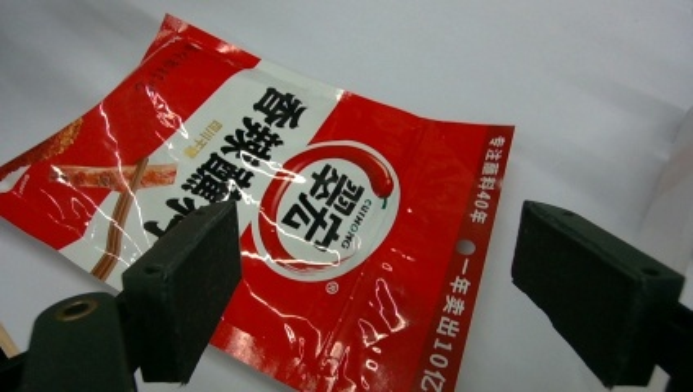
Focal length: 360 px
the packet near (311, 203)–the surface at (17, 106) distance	18.2 cm
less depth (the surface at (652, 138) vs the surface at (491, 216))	The surface at (491, 216)
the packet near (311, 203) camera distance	17.0 cm
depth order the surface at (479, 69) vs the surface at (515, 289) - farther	The surface at (479, 69)
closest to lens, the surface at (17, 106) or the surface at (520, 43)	The surface at (17, 106)
